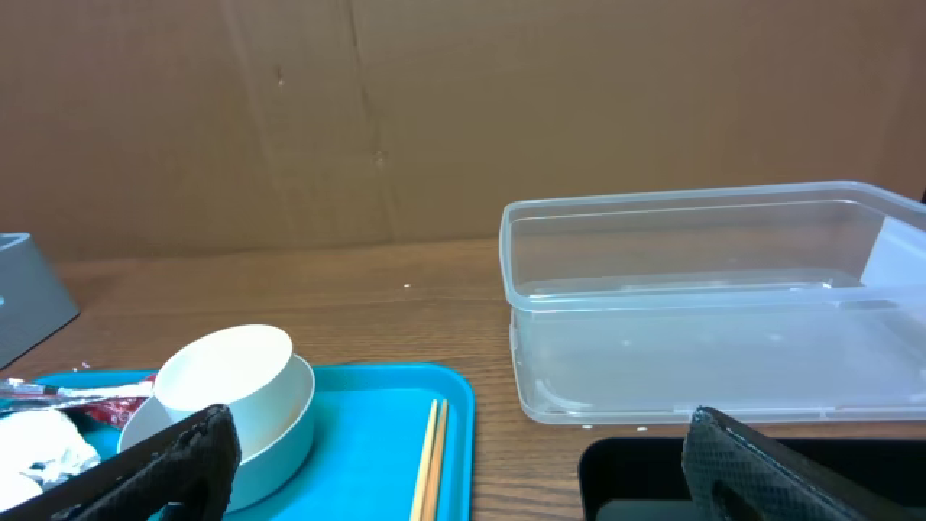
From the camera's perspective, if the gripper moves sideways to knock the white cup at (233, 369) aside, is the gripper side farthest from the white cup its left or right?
Right

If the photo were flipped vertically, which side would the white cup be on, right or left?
Left

